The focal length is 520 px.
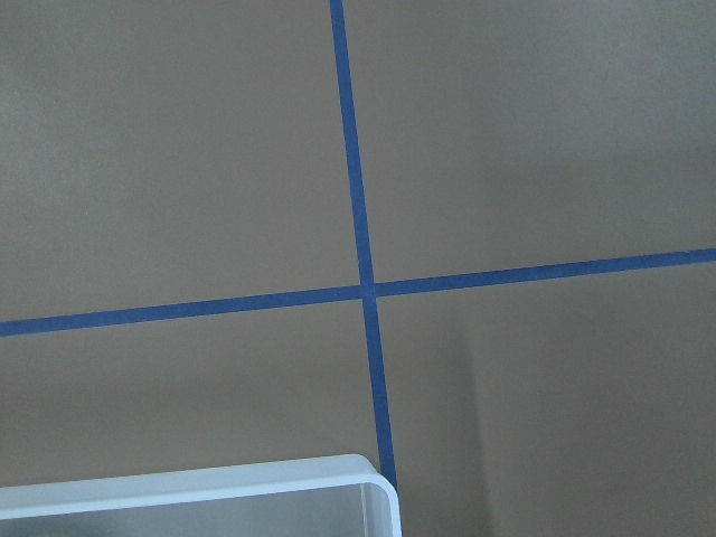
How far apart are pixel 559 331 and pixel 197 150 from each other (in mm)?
287

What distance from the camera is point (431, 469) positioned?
348mm

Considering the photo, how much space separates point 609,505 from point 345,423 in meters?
0.185

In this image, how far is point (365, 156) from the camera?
0.377 metres

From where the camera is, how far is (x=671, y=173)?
380 millimetres

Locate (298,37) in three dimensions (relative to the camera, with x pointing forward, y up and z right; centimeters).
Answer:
(38.9, 17.5, -4.5)

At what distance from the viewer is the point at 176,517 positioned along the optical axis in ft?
1.112

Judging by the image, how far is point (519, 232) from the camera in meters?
0.372

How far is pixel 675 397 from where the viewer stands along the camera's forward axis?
358 mm

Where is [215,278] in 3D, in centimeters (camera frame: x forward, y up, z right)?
(36.3, -0.5, -10.0)

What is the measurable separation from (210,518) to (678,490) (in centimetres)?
31.3

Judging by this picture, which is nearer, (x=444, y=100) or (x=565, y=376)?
(x=565, y=376)

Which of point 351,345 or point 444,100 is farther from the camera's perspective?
point 444,100

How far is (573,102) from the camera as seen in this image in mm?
386

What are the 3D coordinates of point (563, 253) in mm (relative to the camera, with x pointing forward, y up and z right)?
(370, 13, 146)

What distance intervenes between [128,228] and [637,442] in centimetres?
38.1

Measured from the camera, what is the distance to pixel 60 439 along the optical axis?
0.346 meters

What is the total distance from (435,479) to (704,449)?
0.185 metres

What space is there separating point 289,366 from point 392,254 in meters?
0.105

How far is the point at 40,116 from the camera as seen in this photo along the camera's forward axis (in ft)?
1.236
